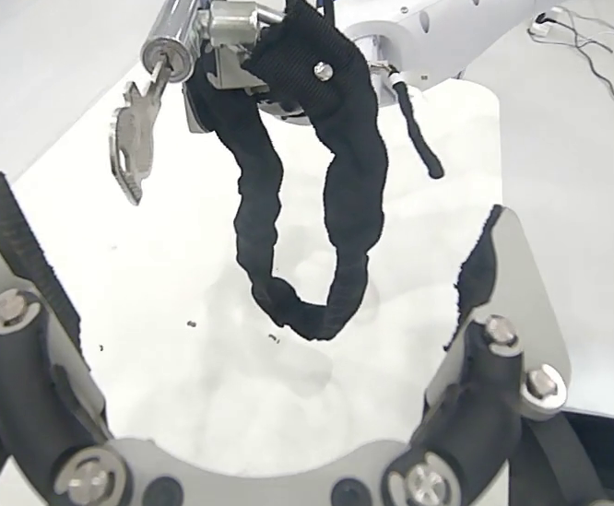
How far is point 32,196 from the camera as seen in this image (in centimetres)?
51.6

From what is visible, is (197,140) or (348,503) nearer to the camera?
(348,503)

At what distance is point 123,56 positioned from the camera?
5.873ft

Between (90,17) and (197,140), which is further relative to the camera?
(90,17)

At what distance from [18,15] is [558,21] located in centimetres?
274.8

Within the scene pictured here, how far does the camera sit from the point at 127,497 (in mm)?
60

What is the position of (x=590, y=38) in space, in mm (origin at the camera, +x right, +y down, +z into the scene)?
(1343, -1002, 2031)

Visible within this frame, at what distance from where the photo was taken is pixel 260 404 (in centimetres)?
39.4

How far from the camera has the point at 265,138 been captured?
0.208 meters

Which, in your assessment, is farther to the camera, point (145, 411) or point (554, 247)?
point (554, 247)

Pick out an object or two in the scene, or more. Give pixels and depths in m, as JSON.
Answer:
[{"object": "black fabric sleeve", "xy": [356, 128], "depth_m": 0.175}, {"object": "lock", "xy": [178, 28], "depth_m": 0.136}, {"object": "key", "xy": [131, 142], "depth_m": 0.115}]

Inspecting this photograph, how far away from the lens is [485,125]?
639mm

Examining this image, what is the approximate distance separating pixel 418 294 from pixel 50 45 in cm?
213.7

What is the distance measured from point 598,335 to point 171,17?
1306mm

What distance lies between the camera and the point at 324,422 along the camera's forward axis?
390 mm

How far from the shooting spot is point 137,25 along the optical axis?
6.407ft

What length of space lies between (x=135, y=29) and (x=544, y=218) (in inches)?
74.59

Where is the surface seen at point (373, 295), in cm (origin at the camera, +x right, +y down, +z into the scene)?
(6.7, 4.2, 46.5)
